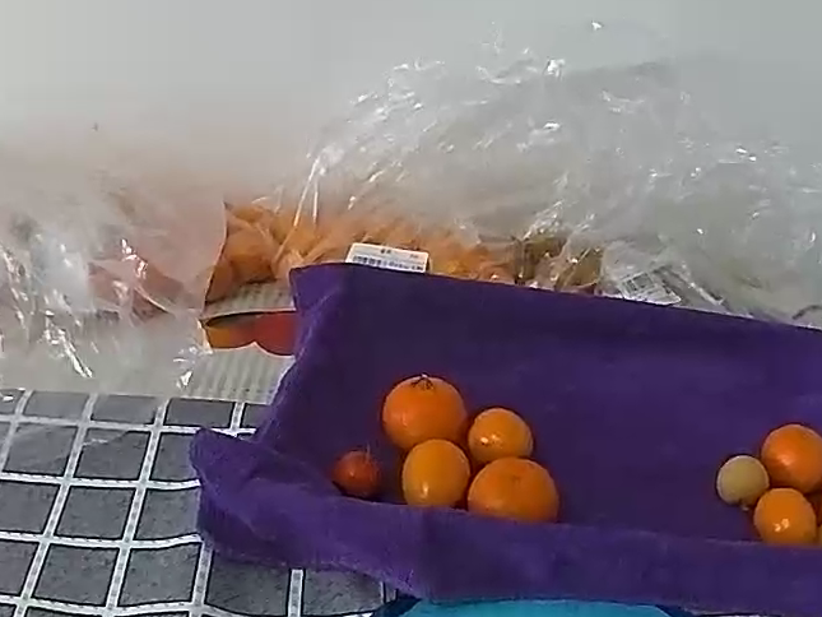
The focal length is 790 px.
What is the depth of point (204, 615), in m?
0.308
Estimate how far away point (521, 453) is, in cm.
38.8
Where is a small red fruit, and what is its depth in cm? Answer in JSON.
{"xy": [357, 472], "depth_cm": 36.4}
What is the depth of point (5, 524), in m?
0.336
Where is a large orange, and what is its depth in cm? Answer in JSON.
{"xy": [421, 408], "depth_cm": 38.6}
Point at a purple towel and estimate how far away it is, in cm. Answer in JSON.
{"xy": [634, 397], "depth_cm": 46.0}
